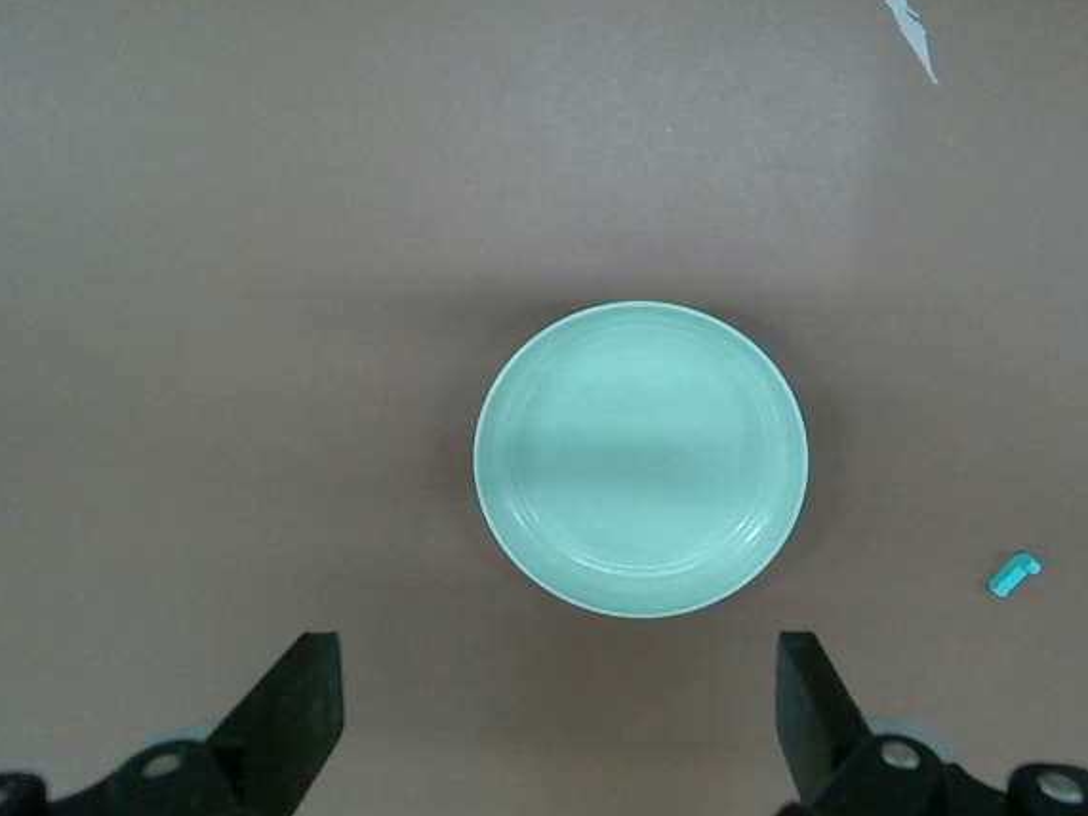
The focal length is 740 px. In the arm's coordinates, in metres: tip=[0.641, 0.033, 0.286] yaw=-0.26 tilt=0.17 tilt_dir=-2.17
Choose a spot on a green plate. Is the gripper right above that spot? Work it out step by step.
Green plate: at (641, 458)
Spot straight below the gripper: (617, 355)
Offset right in the image ≈ 0.013 m
Offset up in the image ≈ -0.066 m
Image right, in the arm's axes = (cos(yaw), sin(yaw)) = (cos(-0.26), sin(-0.26)) = (0.966, -0.257)
Image up, in the arm's axes = (-sin(yaw), cos(yaw)) = (0.257, 0.966)
Move = offset right × image right + offset up × image up = 0.013 × (0.966, -0.257) + (-0.066) × (0.257, 0.966) = (-0.004, -0.067) m
Goal = tip + move = (0.641, 0.033) + (-0.004, -0.067) = (0.637, -0.034) m
Distance to move = √((-0.004)² + (-0.067)²) = 0.067 m
Lined up (within 0.02 m)? 0.067 ≥ 0.02, so no
